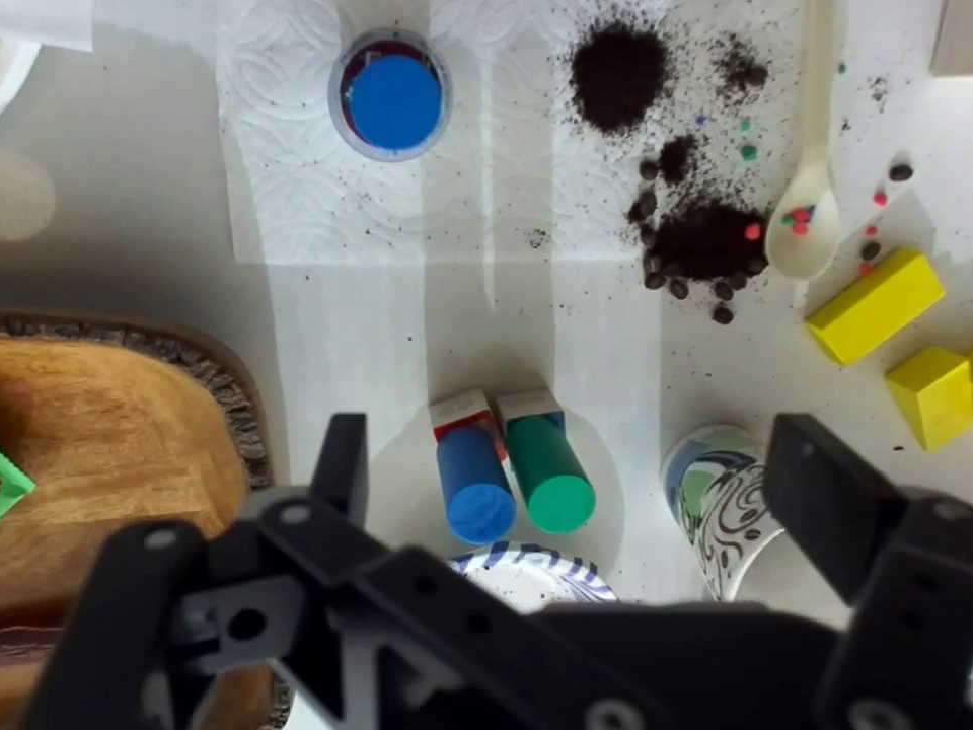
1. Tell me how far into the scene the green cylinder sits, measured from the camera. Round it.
0.31 m
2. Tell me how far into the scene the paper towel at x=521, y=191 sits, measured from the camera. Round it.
0.35 m
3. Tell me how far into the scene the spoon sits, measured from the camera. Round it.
0.37 m
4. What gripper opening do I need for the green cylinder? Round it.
0.03 m
